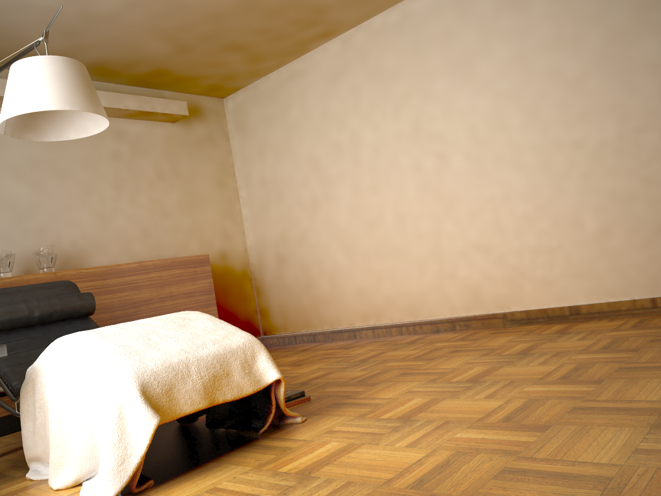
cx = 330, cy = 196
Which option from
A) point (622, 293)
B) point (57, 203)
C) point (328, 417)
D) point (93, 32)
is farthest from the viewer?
point (57, 203)

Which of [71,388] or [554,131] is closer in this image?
[71,388]

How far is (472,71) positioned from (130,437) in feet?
10.4

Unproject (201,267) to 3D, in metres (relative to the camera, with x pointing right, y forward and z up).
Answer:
(-1.04, 4.59, -0.57)

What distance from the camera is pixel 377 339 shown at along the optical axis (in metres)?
4.40

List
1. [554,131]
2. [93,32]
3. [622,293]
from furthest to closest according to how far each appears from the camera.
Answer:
[93,32] > [554,131] > [622,293]

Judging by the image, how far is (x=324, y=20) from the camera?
14.5 ft

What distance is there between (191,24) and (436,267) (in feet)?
8.17

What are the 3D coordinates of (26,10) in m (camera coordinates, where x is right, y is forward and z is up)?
(-1.87, 3.50, 1.15)

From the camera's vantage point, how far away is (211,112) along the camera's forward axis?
5600 millimetres

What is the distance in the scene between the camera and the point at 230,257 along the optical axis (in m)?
5.38

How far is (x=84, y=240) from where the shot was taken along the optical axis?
4385mm

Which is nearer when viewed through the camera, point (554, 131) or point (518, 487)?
point (518, 487)

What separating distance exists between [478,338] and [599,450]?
2158mm

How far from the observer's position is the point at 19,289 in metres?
3.06

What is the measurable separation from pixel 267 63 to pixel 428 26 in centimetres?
155

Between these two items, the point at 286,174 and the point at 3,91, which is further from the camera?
the point at 286,174

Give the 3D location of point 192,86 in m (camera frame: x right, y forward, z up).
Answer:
(-1.27, 5.27, 1.02)

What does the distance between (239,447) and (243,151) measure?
378 centimetres

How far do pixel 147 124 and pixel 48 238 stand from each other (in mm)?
1344

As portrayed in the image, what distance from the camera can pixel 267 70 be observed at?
5.21 m

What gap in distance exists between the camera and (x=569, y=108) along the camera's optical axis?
11.6ft

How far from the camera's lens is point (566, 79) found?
354 centimetres
